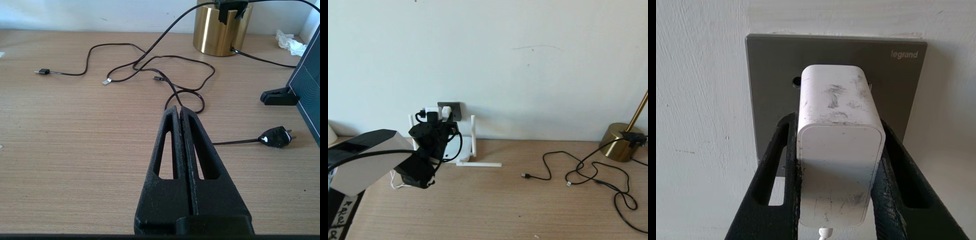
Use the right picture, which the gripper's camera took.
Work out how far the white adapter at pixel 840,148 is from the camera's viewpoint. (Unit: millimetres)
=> 99
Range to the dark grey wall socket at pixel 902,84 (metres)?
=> 0.153
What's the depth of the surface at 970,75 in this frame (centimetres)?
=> 16.3
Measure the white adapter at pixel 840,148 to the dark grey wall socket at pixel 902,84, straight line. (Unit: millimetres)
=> 72
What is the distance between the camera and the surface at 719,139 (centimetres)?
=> 18.0
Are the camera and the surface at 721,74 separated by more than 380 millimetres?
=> Nope.
